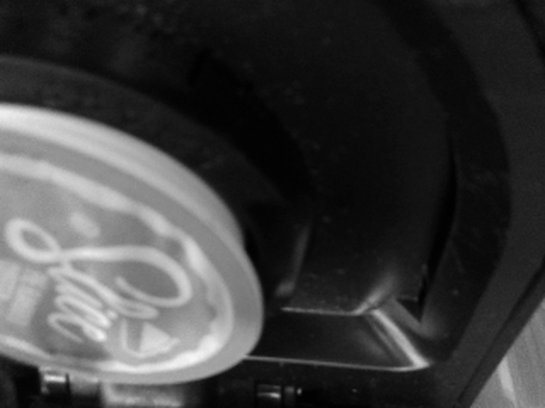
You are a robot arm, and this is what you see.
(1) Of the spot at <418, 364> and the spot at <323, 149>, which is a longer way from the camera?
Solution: The spot at <418, 364>
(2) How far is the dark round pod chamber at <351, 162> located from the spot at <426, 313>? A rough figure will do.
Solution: Approximately 3 cm
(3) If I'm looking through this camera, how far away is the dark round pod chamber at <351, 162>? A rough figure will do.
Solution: Approximately 6 cm
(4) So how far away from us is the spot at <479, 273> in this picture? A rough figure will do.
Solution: Approximately 7 cm
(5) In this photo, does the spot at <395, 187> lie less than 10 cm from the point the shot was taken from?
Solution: Yes
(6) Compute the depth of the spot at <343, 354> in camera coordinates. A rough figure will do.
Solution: Approximately 9 cm
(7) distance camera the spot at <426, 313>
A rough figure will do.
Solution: Approximately 8 cm
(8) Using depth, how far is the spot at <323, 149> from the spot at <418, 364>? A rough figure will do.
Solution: Approximately 4 cm
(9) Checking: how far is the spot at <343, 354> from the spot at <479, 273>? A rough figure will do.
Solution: Approximately 3 cm
